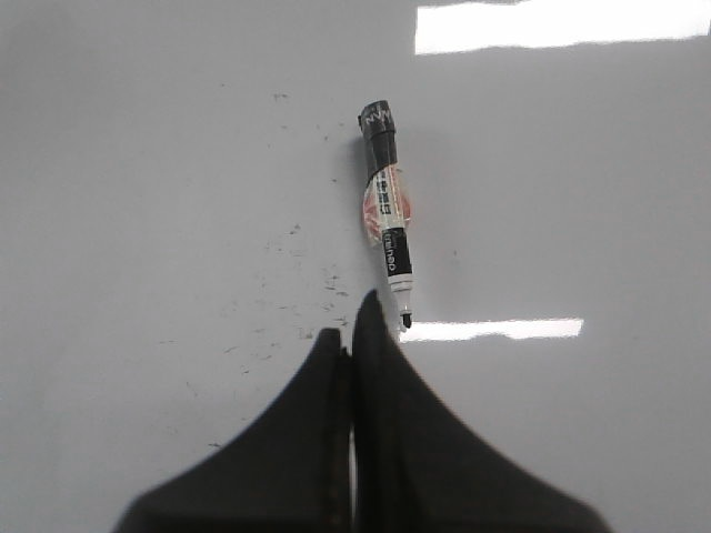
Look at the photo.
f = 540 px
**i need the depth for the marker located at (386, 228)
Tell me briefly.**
The marker located at (386, 228) sits about 12.6 in away.

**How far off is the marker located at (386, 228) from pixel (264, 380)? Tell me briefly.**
roughly 4.6 in

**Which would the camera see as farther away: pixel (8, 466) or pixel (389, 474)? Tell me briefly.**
Pixel (8, 466), it's more distant.

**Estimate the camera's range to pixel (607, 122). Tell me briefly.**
Approximately 14.0 in.

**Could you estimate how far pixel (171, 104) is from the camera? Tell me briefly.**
Roughly 14.4 in.

